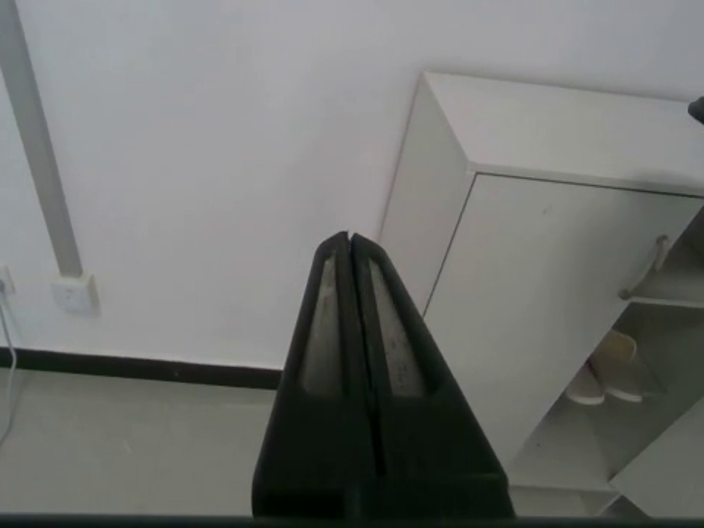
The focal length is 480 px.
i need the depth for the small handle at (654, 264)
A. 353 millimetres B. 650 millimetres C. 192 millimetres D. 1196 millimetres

A

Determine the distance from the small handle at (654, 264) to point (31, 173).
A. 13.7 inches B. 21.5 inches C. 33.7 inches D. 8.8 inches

B

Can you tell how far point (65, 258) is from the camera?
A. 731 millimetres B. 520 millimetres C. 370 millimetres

B

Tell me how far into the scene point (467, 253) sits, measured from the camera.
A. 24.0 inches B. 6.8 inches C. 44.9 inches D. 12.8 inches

D

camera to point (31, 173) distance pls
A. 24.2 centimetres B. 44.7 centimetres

B

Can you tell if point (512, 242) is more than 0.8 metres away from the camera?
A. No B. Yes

A

